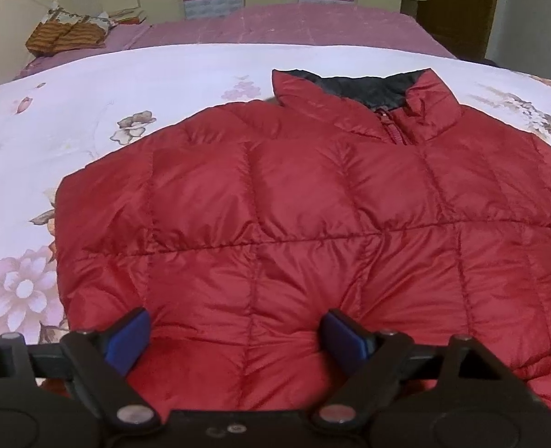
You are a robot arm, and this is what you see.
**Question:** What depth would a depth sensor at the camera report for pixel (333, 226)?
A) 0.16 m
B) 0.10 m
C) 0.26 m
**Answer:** A)

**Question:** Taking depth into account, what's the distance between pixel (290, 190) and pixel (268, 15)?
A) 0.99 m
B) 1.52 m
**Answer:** B)

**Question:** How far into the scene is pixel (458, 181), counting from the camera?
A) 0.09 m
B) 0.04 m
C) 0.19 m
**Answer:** C)

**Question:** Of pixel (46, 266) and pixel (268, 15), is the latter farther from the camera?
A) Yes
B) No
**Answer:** A)

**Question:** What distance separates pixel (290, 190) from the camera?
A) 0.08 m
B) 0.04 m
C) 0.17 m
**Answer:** C)

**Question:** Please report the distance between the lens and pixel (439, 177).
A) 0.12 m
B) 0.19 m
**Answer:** B)

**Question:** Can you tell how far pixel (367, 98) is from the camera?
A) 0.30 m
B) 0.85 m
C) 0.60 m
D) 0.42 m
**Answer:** A)

